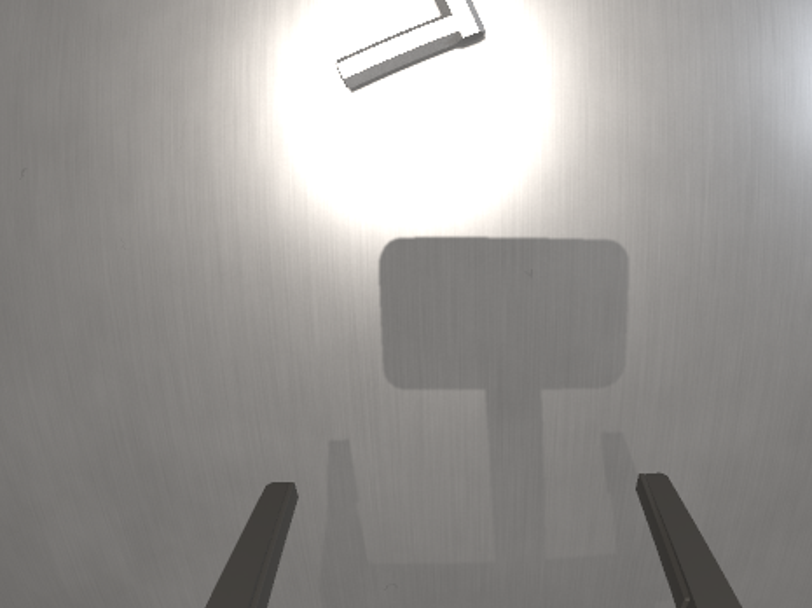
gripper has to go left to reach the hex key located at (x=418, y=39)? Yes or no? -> yes
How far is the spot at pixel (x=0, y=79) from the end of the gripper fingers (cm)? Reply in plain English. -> Straight-line range from the fingertips to the spot at pixel (x=0, y=79): 20.6 cm.
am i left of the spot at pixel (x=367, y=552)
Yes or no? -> no
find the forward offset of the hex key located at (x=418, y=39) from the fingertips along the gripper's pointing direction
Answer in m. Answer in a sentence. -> The fingertips would come level with the hex key located at (x=418, y=39) after a forward move of 0.067 m.
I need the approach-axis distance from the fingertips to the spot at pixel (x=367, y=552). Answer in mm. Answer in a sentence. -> The spot at pixel (x=367, y=552) lies ahead of the gripper tips, along the gripper axis, by 38 mm.
